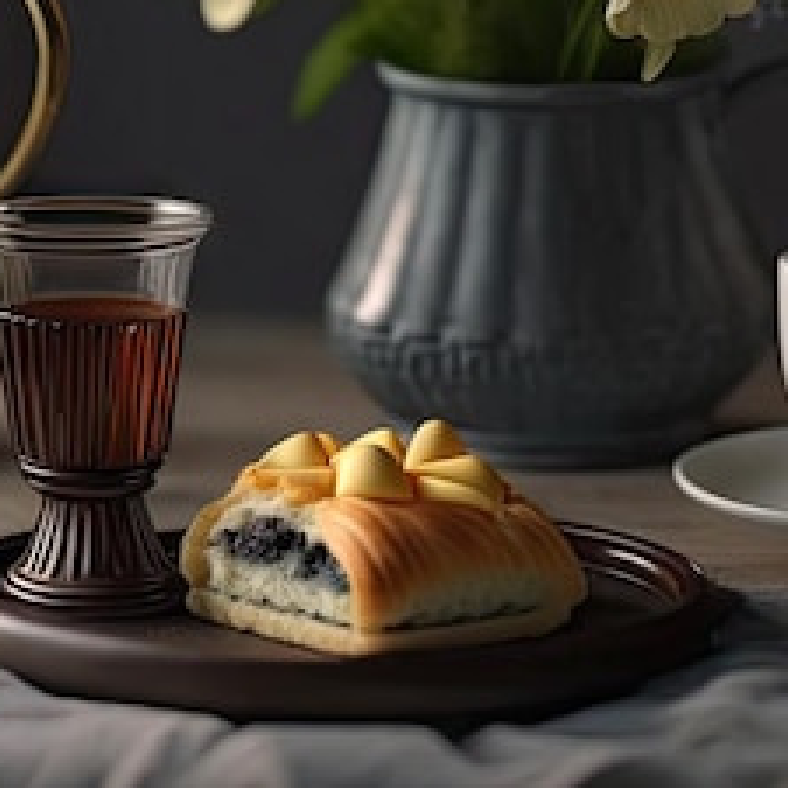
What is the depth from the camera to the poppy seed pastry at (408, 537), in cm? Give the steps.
Opposite edges: (178, 568), (567, 537)
Actual size parallel to the image plane ≈ 14.2 cm
Size in the image = √((567 − 178)² + (568 − 537)²) = 390 px
Focal length ≈ 3420 px
Distance from the camera = focal length × actual size / size in the image = 3420 × 14.2 / 390 = 124.5 cm
